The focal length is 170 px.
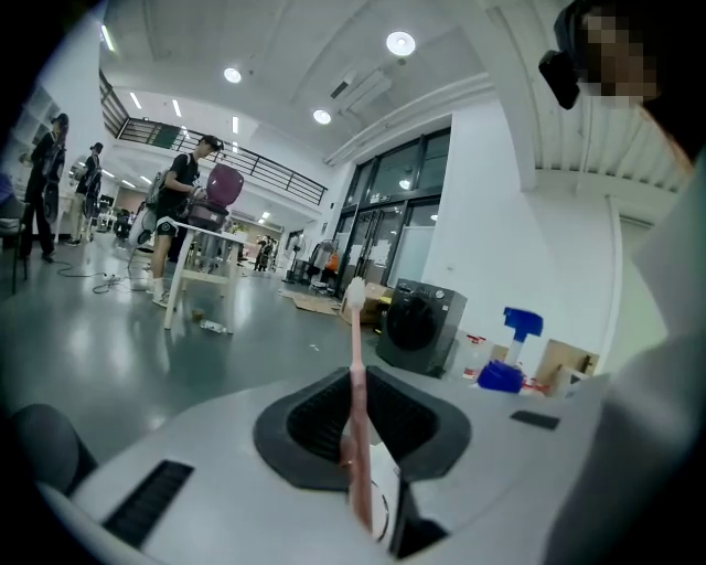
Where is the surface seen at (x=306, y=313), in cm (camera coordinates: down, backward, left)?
(45.2, -236.3, 71.5)

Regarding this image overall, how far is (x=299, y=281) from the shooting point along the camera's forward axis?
517.1 cm

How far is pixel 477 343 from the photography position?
1266mm

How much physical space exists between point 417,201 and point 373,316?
236.6cm

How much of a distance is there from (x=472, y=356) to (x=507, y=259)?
3.899ft

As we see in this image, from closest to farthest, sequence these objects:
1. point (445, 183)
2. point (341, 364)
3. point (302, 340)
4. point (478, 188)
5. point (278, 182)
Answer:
point (341, 364) < point (302, 340) < point (478, 188) < point (445, 183) < point (278, 182)

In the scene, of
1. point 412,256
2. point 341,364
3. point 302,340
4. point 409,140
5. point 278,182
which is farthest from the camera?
point 278,182

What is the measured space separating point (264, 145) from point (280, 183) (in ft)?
4.918

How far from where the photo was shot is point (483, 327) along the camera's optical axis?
5.228 feet

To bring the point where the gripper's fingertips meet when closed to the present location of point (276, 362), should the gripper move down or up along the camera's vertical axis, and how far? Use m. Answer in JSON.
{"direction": "down", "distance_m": 0.506}

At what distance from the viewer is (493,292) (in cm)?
157.7

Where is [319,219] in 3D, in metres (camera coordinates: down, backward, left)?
(-2.254, -5.539, 1.243)

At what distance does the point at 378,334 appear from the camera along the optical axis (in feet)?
7.521

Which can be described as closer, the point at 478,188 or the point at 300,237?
the point at 478,188

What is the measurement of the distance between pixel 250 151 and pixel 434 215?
18.406ft

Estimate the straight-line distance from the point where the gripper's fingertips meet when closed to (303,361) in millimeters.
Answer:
1265

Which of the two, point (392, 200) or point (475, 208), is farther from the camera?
point (392, 200)

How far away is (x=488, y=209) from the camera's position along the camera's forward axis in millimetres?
1713

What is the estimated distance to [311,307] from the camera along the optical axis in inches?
109.12

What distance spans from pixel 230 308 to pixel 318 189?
18.871ft

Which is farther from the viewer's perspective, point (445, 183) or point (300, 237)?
point (300, 237)

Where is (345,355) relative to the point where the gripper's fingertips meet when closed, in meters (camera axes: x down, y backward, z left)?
(0.617, -1.347, 0.091)

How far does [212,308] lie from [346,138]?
6.120 m

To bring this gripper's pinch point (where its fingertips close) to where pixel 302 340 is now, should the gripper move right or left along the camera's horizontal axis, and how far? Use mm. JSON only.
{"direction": "left", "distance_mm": 509}

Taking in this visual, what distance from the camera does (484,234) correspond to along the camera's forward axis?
1.731m

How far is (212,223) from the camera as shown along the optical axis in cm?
89.7

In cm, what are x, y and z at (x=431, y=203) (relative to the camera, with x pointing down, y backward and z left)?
(-150.4, -279.5, -145.0)
